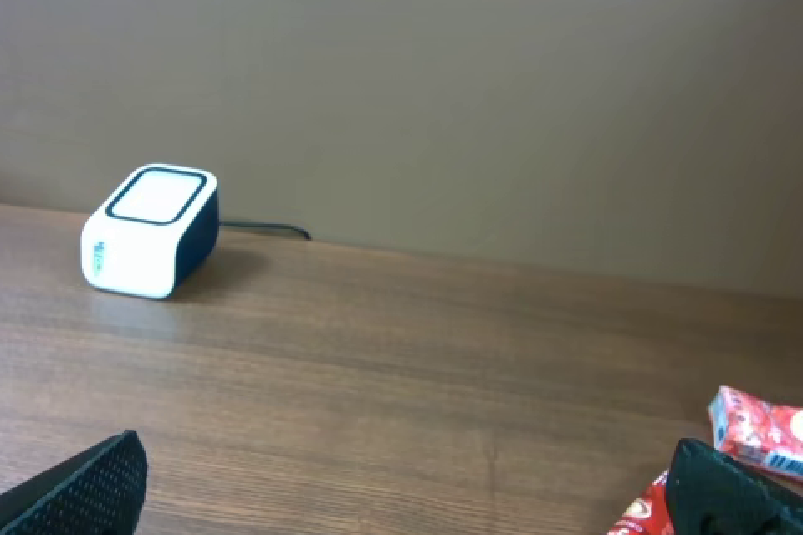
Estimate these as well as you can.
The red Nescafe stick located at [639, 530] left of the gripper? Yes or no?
No

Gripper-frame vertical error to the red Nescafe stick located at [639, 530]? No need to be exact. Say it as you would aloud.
Down seven inches

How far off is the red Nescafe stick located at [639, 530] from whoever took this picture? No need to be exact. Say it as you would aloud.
Eleven inches

